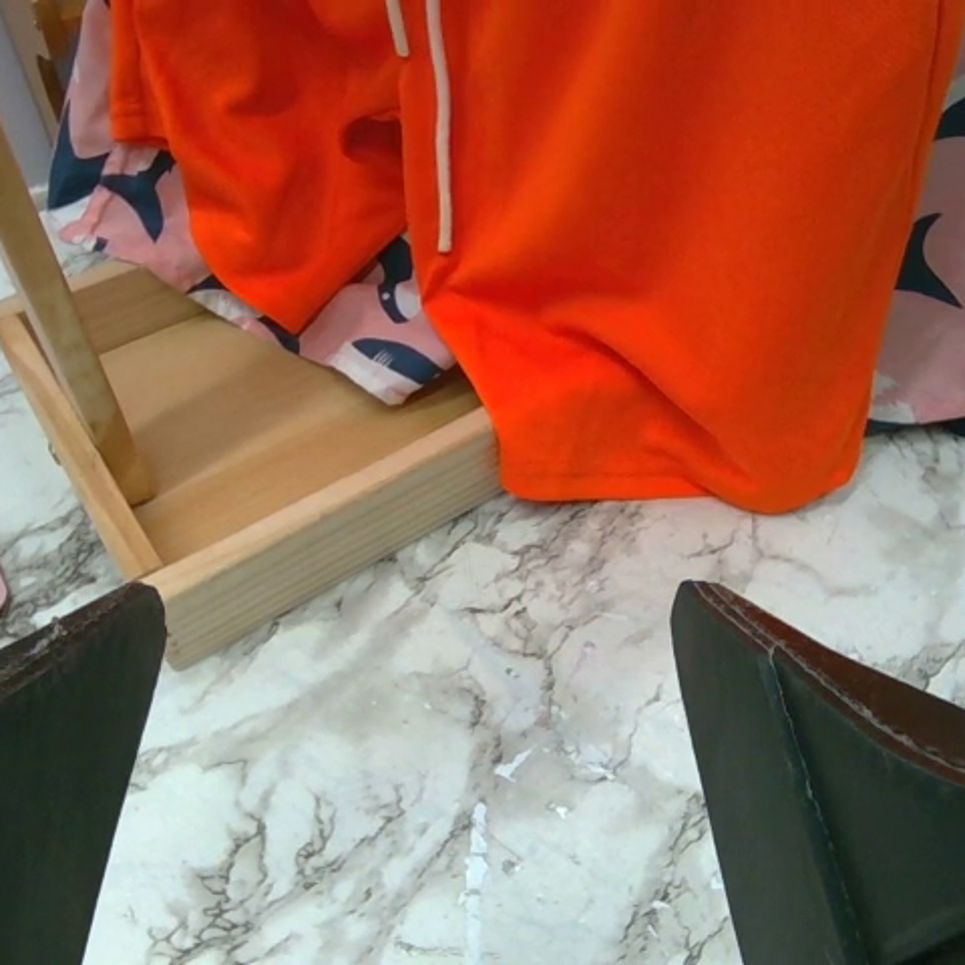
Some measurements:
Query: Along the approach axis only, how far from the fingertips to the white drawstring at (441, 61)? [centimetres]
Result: 32.2 centimeters
